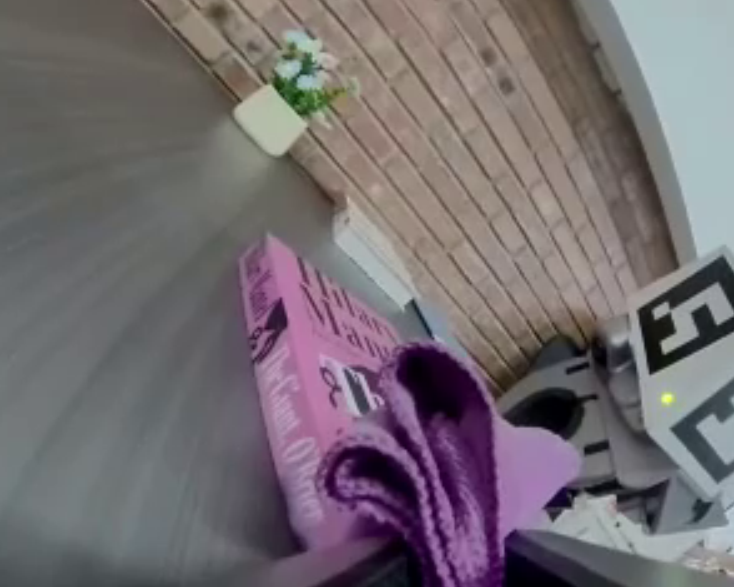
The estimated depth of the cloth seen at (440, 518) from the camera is 7.6 centimetres.
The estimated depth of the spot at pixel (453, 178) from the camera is 80.5 centimetres.
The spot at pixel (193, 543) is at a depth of 10.3 centimetres.
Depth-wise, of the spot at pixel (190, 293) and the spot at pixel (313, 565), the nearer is the spot at pixel (313, 565).
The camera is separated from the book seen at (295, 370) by 18.4 centimetres.
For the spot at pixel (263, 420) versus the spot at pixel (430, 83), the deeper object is the spot at pixel (430, 83).
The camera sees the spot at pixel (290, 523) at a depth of 13.8 centimetres.
